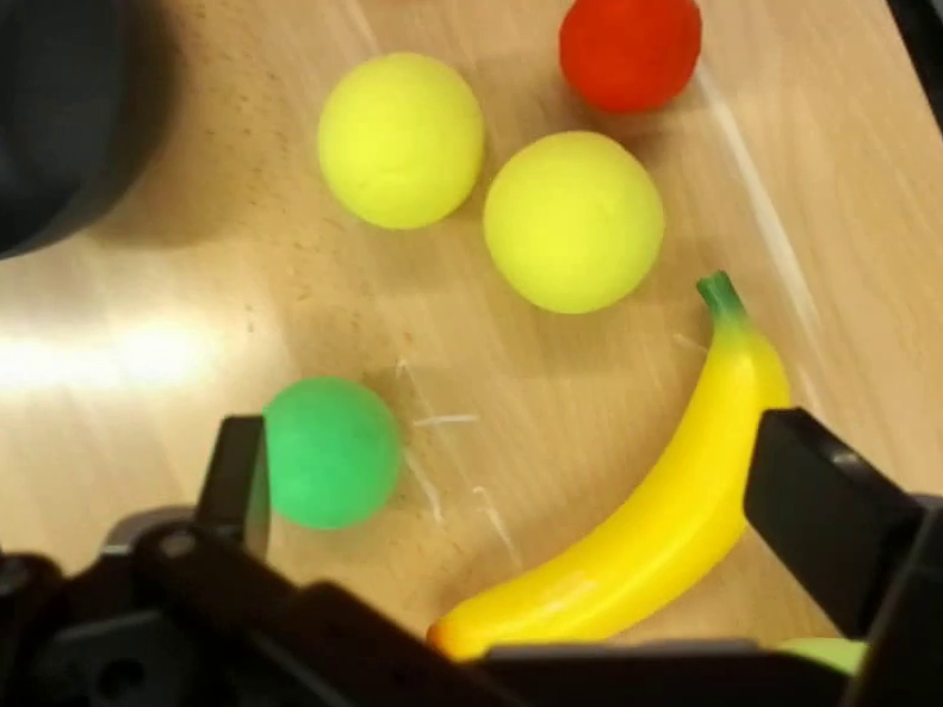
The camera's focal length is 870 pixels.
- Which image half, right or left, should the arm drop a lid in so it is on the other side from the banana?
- Left.
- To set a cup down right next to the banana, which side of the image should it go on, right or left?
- Right.
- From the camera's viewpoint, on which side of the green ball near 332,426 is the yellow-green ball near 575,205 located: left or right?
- Right.
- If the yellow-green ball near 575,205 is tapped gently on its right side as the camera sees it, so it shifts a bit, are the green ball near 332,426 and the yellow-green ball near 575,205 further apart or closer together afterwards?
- Closer together.
